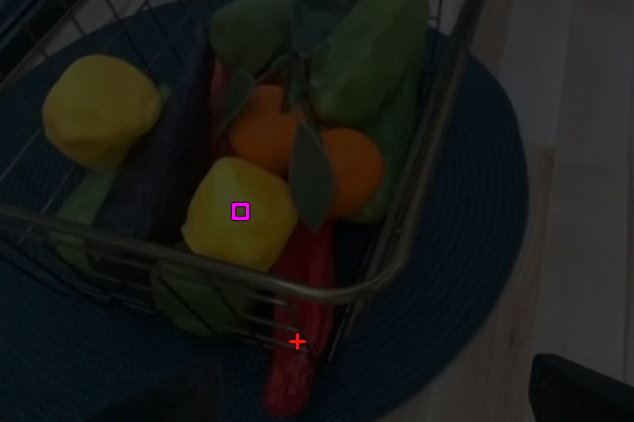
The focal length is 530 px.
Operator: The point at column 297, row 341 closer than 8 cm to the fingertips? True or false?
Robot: false
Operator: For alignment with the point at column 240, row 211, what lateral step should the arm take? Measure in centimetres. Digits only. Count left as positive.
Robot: 4.7
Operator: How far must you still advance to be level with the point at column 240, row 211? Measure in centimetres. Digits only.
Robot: 12.8
